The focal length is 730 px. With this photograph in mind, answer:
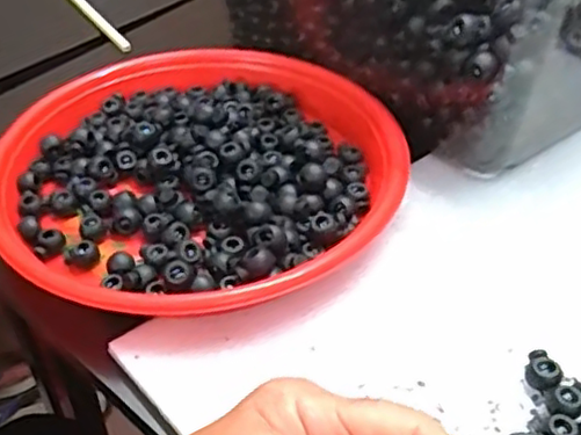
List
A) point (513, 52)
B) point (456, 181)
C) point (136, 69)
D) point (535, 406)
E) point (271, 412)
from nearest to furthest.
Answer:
point (271, 412) < point (535, 406) < point (513, 52) < point (456, 181) < point (136, 69)

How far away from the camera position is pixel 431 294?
385mm

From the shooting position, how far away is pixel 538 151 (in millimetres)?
466

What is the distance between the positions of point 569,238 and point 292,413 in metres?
0.229

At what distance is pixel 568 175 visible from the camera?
452mm

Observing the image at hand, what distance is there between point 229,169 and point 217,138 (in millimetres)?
25

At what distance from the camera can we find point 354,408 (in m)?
0.251

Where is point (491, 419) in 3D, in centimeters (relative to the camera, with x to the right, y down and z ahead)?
(8.9, 9.0, 32.9)

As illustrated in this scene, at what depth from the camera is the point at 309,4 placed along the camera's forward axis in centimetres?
48.5

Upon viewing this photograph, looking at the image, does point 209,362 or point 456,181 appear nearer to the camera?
point 209,362

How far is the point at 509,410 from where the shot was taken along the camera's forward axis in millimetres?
333

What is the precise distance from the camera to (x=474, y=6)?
16.46 inches

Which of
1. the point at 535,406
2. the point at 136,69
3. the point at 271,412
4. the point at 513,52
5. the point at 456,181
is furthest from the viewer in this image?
the point at 136,69

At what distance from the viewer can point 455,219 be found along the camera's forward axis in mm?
428

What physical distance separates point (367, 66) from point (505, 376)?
21.4 centimetres

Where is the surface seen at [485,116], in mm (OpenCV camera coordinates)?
(104, -53, 420)

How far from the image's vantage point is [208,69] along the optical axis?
513 millimetres

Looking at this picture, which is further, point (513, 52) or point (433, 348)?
point (513, 52)

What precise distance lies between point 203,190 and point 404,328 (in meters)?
0.135

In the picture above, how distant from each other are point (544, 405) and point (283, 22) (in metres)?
0.304

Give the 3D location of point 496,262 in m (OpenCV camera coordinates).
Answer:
(0.108, 0.025, 0.403)

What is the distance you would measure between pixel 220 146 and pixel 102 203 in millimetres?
77

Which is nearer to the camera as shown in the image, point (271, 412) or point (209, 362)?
point (271, 412)
